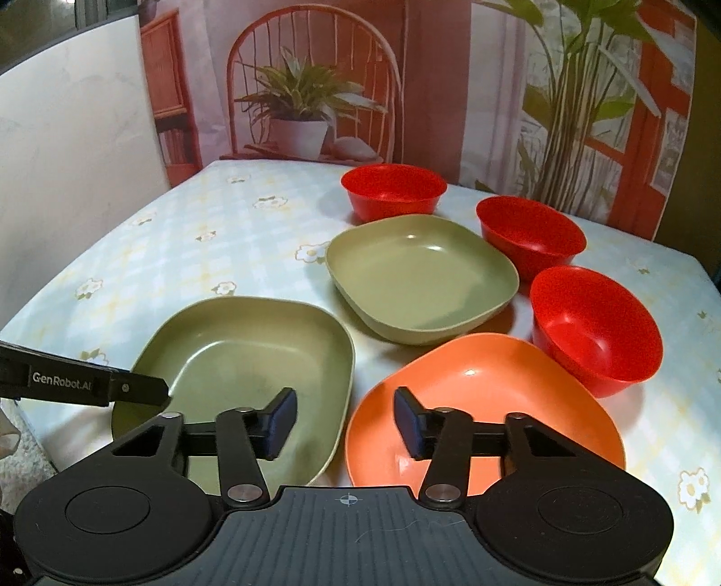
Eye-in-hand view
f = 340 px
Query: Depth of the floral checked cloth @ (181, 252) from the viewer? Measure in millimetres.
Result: approximately 360 millimetres
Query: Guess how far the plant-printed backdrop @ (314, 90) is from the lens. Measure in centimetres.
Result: approximately 54.9 centimetres
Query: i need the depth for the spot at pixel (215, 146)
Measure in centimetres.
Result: approximately 74.4 centimetres
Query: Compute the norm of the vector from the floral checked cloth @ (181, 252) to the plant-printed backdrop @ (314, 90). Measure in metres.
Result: approximately 0.429 metres
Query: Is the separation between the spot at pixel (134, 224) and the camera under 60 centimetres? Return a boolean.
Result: true
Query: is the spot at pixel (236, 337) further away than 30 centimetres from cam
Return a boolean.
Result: false
